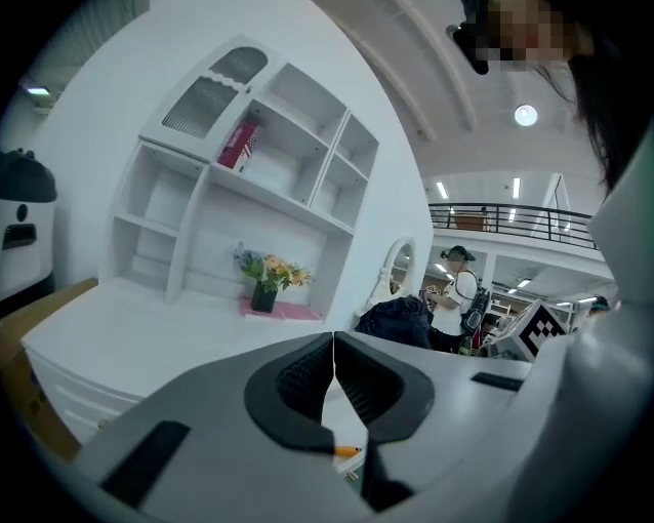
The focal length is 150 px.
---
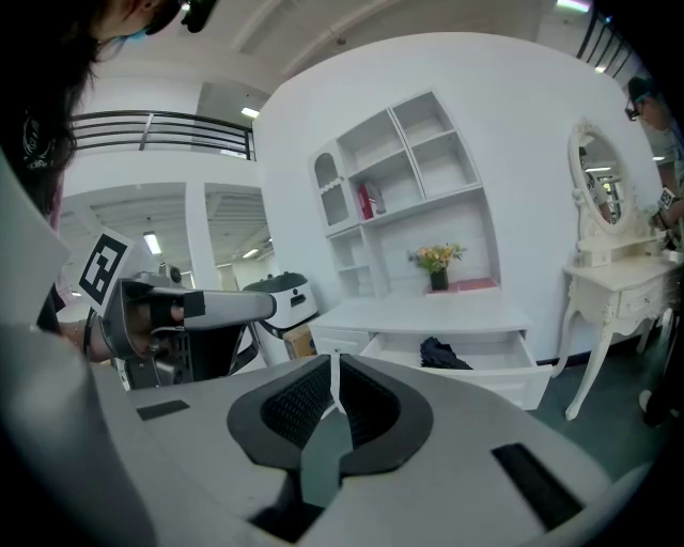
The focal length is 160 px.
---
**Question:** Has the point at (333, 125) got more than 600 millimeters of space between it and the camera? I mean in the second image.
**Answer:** yes

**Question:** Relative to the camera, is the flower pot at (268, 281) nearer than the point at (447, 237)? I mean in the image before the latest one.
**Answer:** yes

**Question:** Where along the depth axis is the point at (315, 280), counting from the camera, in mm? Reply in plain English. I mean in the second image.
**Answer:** The point at (315, 280) is at a depth of 1663 millimeters.

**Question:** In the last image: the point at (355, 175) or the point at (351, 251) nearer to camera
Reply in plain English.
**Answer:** Of the point at (355, 175) and the point at (351, 251), the camera is closer to the point at (355, 175).

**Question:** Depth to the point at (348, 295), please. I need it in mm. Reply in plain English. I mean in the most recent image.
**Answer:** The scene depth at the point at (348, 295) is 1224 millimeters.

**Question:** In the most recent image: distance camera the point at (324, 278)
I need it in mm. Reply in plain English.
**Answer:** The distance between the lens and the point at (324, 278) is 1593 millimeters.

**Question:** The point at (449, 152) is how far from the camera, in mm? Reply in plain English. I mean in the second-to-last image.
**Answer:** Judging by eye, the point at (449, 152) is 3586 millimeters from the camera.

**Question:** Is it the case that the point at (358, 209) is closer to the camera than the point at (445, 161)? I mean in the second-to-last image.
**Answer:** yes

